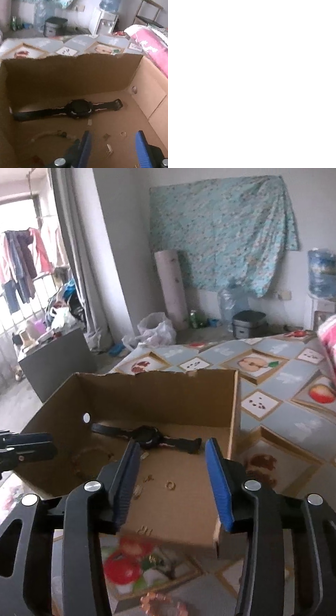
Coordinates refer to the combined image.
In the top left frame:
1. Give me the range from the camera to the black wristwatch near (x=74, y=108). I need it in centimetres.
28.3cm.
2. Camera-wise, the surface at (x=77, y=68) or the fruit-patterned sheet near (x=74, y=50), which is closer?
The surface at (x=77, y=68).
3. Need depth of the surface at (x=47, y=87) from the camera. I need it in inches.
10.8in.
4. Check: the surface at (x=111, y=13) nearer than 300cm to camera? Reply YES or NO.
YES.
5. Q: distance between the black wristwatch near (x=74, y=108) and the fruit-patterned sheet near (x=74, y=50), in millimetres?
266mm.
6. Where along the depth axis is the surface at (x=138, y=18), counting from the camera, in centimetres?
185.8cm.
